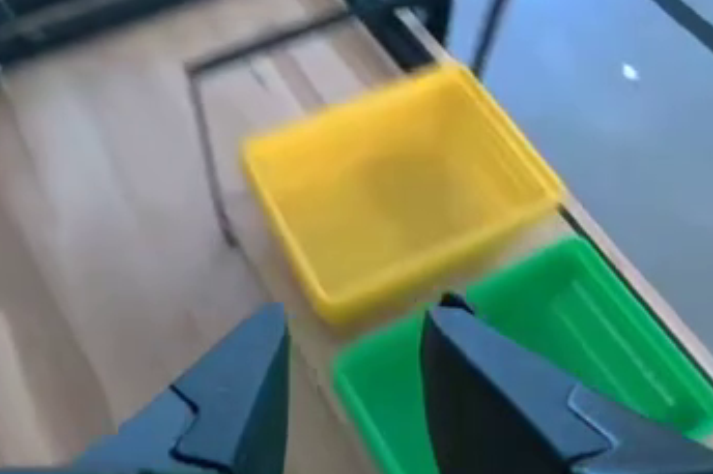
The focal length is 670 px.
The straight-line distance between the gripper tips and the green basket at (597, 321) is 297 mm.
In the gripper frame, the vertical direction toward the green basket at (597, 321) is down.
